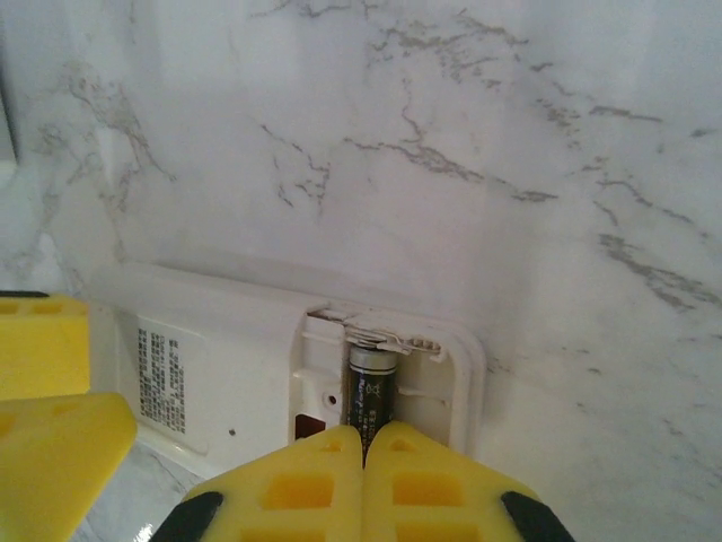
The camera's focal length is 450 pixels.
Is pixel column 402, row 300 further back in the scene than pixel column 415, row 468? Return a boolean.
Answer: True
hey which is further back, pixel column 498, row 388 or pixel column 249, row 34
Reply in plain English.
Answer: From the camera's viewpoint, the farther of pixel column 498, row 388 and pixel column 249, row 34 is pixel column 249, row 34.
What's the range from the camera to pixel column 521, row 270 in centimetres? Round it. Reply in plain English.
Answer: Measured from the camera, pixel column 521, row 270 is 8 cm away.
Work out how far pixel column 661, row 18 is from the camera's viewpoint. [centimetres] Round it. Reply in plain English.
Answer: Pixel column 661, row 18 sits 6 cm from the camera.
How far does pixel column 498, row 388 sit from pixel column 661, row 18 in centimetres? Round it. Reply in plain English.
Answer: The straight-line distance between pixel column 661, row 18 and pixel column 498, row 388 is 7 cm.
